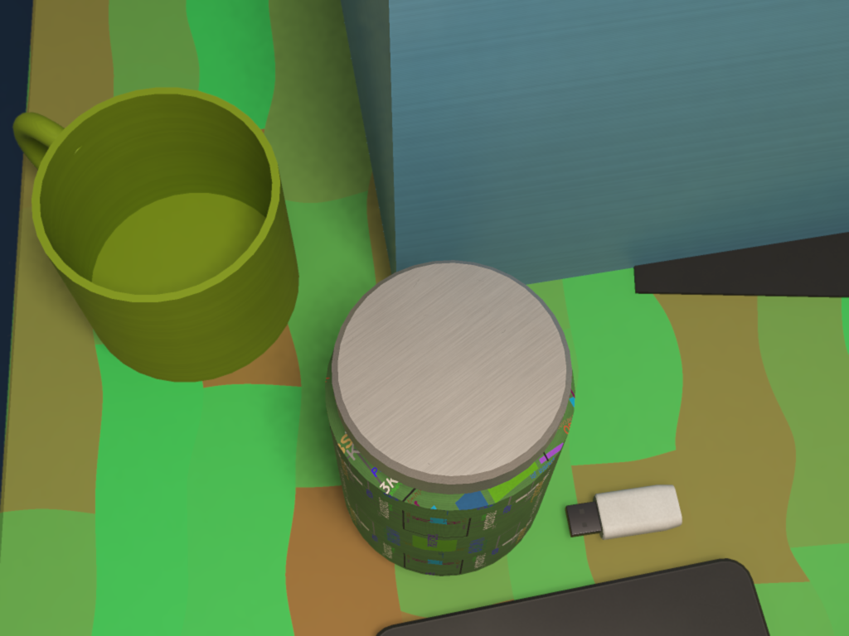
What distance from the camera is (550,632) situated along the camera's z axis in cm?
44.7

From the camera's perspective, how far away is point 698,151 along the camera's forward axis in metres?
0.43

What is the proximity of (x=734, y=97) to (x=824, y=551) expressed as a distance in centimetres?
18.8

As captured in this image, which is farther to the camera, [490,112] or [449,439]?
[490,112]

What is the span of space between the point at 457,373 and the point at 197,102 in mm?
170

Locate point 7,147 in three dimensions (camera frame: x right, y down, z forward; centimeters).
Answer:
(-56.0, -22.9, 159.2)

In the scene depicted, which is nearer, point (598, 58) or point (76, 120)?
point (598, 58)

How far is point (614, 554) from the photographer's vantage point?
0.47 m

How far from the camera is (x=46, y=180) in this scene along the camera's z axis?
1.457 feet

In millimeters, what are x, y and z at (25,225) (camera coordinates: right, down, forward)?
(-176, -41, 524)

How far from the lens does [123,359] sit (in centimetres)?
49.1

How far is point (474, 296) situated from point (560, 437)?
0.170 feet

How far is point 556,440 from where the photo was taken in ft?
1.22

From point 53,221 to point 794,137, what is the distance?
281 millimetres

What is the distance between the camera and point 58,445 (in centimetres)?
48.3

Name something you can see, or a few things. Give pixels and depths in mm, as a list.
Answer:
- jar [448, 413]: 357 mm

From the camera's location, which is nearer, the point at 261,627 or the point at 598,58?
the point at 598,58

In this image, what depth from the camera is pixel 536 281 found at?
514 mm
